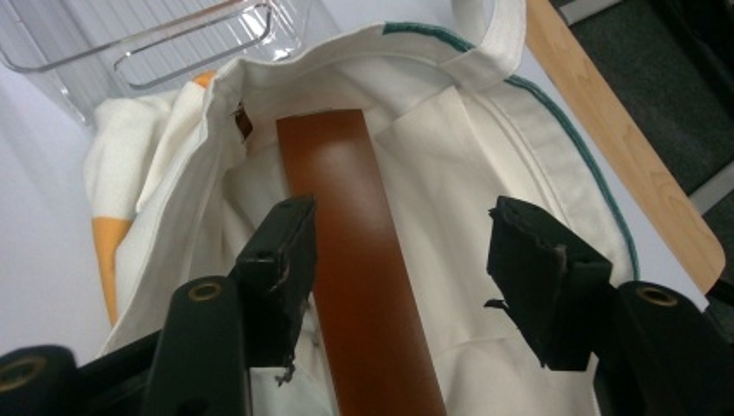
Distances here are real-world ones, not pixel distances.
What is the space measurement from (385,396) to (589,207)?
144mm

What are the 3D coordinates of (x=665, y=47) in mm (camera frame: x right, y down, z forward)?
(1070, -571, 1336)

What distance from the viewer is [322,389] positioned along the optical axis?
218mm

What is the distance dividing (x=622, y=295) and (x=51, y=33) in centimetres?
31.8

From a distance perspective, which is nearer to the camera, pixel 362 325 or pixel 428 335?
pixel 362 325

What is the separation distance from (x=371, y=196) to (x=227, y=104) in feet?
0.270

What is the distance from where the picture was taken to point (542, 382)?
22.8cm

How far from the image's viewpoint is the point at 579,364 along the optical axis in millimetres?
77

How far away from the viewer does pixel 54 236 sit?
0.689ft

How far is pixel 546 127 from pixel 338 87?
0.362 feet

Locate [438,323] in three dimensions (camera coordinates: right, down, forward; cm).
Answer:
(4.8, 7.7, 24.9)

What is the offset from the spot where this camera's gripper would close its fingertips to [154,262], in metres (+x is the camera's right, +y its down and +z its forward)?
(-0.081, 0.012, 0.015)

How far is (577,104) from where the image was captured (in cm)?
36.3

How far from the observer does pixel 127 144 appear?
0.611ft

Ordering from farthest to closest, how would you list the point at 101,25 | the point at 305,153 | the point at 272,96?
the point at 101,25, the point at 305,153, the point at 272,96

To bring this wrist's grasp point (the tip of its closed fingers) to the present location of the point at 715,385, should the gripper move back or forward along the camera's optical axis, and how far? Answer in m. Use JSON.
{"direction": "back", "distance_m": 0.065}

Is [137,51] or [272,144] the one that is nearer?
[137,51]

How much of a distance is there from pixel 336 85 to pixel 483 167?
9.2 centimetres

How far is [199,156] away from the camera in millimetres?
134

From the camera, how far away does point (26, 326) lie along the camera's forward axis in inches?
7.79

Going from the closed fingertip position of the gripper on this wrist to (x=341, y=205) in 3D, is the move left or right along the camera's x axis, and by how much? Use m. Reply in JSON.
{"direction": "left", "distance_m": 0.021}

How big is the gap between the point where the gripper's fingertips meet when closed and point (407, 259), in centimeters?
14.6

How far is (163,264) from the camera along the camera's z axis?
13.3cm

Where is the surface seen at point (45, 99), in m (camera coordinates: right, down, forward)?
(-0.192, -0.065, 0.224)

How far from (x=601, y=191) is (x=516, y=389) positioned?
0.129 metres

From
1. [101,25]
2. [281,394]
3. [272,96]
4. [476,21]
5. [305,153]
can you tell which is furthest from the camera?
[476,21]

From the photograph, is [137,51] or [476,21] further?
[476,21]
